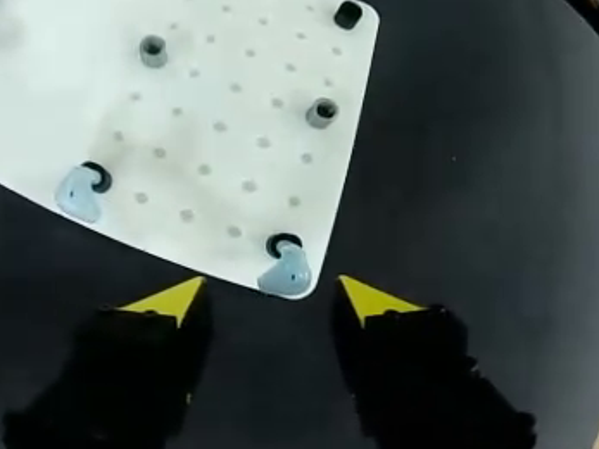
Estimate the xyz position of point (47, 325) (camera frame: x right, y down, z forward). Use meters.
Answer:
(-0.106, 0.050, 0.127)

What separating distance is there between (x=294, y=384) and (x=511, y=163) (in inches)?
7.04

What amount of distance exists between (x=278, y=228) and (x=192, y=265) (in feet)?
0.127

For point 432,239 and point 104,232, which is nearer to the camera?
point 104,232

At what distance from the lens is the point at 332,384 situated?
0.160 m

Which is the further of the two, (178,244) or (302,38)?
(302,38)

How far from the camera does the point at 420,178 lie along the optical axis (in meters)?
0.181

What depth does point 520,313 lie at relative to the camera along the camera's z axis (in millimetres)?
194

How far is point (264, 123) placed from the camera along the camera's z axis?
0.506ft

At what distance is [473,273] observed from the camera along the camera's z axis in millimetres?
186

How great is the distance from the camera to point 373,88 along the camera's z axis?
178 mm

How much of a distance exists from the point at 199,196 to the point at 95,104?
61 mm

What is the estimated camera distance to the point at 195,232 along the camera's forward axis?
0.144 meters

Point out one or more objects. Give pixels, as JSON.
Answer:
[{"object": "little black peg", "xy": [282, 246]}]

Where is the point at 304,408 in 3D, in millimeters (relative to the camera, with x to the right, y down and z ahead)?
(3, 87, 156)

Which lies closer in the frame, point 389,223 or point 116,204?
point 116,204

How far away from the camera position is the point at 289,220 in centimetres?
15.5

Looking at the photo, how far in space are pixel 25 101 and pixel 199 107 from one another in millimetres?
84
